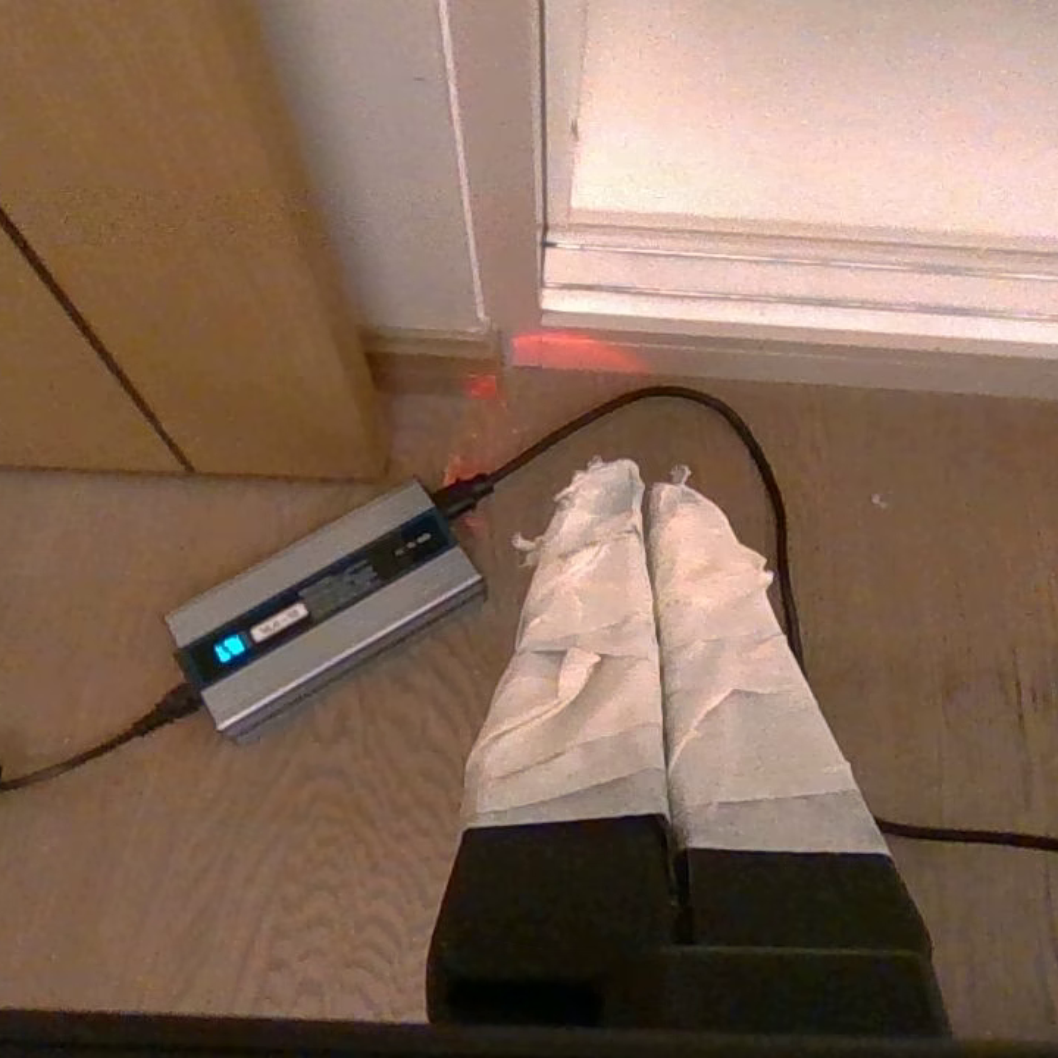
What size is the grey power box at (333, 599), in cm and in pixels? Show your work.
Actual size ≈ 21.4 cm
Opposite edges: (193, 684), (450, 529)
Apparent size = √((450 - 193)² + (684 - 529)²) = 300 px
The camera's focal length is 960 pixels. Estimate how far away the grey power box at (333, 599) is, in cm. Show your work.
Depth = focal length × actual size / apparent size = 960 × 21.4 / 300 = 68.5 cm
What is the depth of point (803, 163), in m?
0.84
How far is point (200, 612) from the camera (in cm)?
70.1
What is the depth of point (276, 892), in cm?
67.5
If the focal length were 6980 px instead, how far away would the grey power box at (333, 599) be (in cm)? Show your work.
Depth = focal length × actual size / apparent size = 6980 × 21.4 / 300 = 497.9 cm
